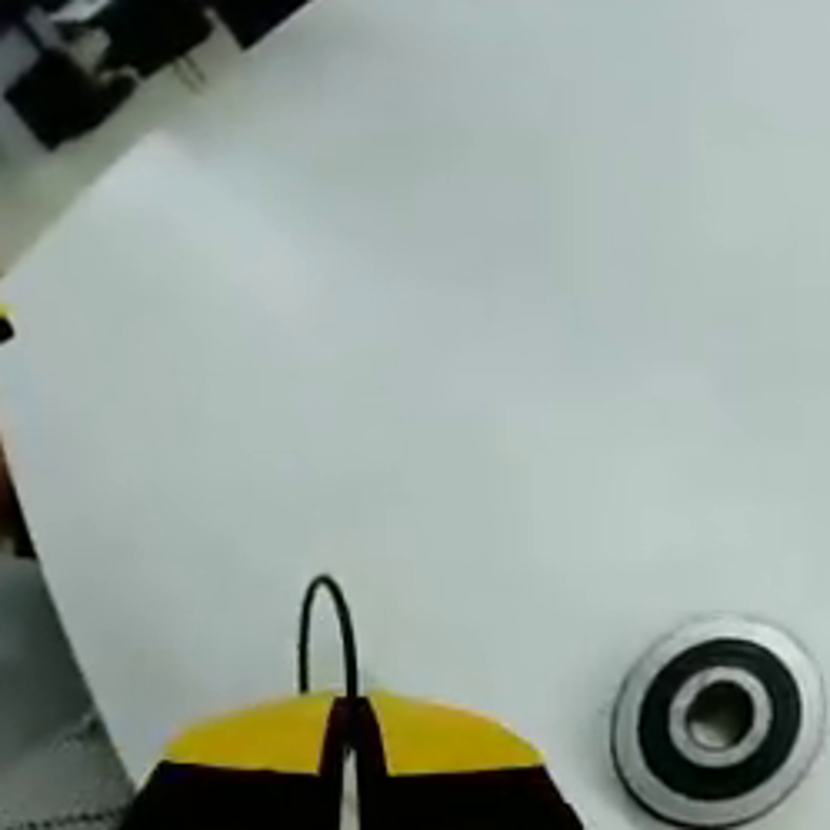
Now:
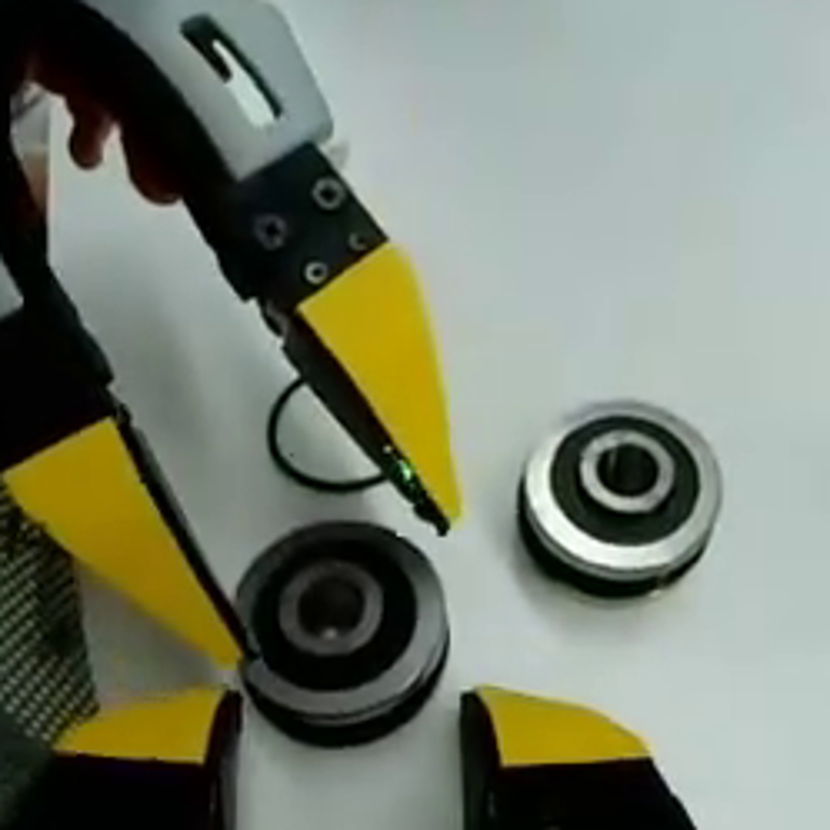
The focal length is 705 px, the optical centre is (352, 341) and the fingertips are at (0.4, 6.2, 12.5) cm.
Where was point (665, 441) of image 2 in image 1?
[753, 667]
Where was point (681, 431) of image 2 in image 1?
[767, 640]
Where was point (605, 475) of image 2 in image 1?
[696, 728]
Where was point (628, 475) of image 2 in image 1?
[721, 722]
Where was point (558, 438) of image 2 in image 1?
[639, 695]
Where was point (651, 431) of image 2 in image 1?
[737, 658]
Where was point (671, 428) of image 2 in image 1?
[756, 641]
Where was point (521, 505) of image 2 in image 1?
[616, 776]
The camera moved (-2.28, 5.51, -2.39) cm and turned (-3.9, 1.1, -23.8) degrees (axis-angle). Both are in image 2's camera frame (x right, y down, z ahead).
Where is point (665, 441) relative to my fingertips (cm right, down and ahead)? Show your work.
Same point in image 1: (753, 667)
Lens distortion: too large to triangulate
Depth by eye ≈ 13.5 cm
Right of the camera ≈ 6.5 cm
Down from the camera ≈ 2.1 cm
From the fingertips = (right, down, depth) - fingertips = (6.5, 2.1, 13.5) - (0.4, 6.2, 12.5) = (6.1, -4.1, 1.0) cm
Is that point where the fingertips would close? no
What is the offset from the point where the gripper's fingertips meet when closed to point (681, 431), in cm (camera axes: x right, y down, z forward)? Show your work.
Same point in image 1: (767, 640)
Lens distortion: too large to triangulate
Depth by eye ≈ 13.6 cm
Right of the camera ≈ 6.9 cm
Down from the camera ≈ 1.9 cm
From the fingertips = (right, down, depth) - fingertips = (6.9, 1.9, 13.6) - (0.4, 6.2, 12.5) = (6.5, -4.3, 1.1) cm
Is that point where the fingertips would close? no
